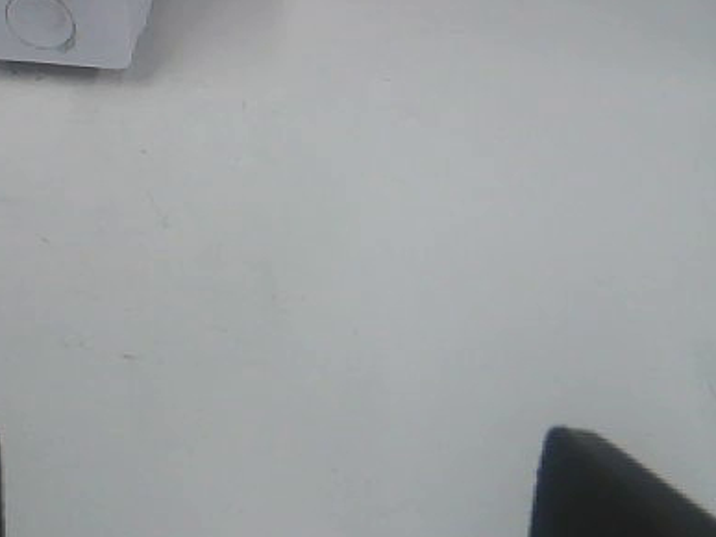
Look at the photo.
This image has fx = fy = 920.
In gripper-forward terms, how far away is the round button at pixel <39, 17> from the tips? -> 406 millimeters more.
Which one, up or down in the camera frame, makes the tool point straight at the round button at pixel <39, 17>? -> Up in the wrist-cam view.
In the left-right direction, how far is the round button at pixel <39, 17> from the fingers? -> My estimate is 114 millimeters left.
